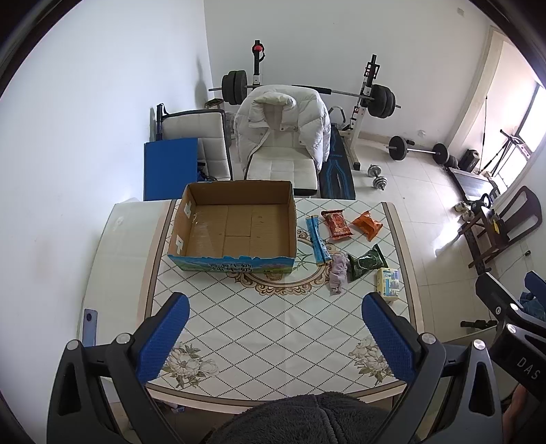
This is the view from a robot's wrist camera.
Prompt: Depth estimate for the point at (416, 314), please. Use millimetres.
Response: Estimated at 492 mm.

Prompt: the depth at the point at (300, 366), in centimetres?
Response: Close to 43.5 cm.

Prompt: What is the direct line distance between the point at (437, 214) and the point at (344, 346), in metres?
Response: 1.886 m

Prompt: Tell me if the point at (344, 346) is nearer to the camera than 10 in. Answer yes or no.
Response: No

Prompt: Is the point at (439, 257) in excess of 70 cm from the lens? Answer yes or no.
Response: Yes

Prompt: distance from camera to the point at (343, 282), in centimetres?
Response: Looks like 53.4 cm.

